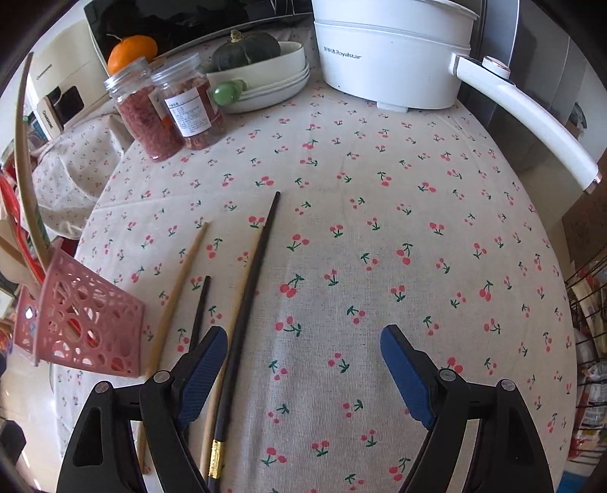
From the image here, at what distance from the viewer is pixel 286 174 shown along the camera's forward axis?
0.670ft

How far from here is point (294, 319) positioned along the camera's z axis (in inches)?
5.86

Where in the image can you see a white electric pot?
(390, 53)

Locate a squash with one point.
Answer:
(246, 52)

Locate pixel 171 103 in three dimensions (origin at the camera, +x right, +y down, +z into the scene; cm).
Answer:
(-14.2, -17.4, 17.3)

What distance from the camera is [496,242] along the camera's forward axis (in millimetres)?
155

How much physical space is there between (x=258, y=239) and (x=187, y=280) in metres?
0.066

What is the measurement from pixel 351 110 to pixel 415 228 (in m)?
0.186

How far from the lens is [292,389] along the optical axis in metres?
0.130

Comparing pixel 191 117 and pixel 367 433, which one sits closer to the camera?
pixel 367 433

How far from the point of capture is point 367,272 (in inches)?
6.21

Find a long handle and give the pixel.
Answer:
(531, 125)

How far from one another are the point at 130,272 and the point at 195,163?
0.139 meters

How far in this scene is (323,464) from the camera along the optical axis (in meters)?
0.105

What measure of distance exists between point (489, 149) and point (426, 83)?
4.56 inches

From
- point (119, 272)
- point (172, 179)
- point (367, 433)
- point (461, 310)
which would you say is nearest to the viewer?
point (367, 433)

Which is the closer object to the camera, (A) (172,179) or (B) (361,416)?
(B) (361,416)

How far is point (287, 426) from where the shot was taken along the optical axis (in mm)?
119

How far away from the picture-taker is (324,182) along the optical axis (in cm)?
19.6

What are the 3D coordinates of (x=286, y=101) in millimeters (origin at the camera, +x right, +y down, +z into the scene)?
(-27, -231, 266)
